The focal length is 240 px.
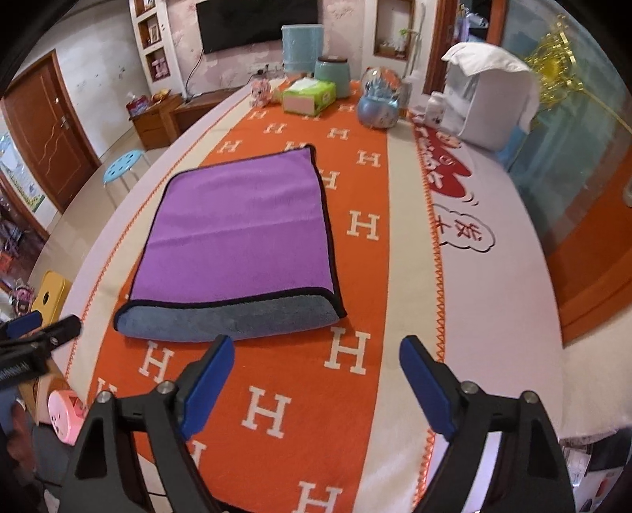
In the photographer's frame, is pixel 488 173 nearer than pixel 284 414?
No

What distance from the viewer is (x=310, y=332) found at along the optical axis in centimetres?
25.5

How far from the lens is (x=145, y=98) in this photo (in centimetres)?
147.6

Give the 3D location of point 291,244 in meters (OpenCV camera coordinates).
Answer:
(-0.033, -0.035, 0.309)

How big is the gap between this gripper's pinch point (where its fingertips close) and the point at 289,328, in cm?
11.9

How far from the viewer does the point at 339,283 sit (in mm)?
285

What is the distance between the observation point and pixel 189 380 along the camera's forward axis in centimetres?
7.5

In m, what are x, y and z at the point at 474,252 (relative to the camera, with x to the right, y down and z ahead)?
(0.237, -0.028, 0.309)

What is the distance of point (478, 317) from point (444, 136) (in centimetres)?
49.3

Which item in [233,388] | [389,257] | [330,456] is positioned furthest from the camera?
[389,257]

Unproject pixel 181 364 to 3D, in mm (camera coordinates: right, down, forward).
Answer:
(-157, 107, 232)

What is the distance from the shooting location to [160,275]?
28.7 centimetres

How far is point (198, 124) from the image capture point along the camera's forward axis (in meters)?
0.547

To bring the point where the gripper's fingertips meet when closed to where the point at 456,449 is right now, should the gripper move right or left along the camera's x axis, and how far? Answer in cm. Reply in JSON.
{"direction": "right", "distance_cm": 3.8}

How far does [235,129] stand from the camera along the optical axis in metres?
0.500

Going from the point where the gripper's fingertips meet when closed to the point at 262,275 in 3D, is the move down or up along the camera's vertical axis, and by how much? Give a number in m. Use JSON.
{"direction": "up", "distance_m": 0.031}

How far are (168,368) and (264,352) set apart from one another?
0.122 metres

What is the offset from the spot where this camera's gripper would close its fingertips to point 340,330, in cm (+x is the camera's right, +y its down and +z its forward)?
(2.4, 2.7, 12.6)

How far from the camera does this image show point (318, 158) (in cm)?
41.6

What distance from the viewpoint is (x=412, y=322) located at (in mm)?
258

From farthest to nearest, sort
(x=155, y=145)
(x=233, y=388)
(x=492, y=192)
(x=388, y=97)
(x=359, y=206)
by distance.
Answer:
(x=155, y=145) > (x=388, y=97) > (x=492, y=192) > (x=359, y=206) > (x=233, y=388)

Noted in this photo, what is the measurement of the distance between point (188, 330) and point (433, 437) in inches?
11.62

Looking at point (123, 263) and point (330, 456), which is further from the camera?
point (123, 263)

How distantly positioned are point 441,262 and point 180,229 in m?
0.386

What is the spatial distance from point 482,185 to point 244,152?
1.637 ft

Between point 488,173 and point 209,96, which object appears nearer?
point 488,173

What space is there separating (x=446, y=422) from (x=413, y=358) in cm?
3.9
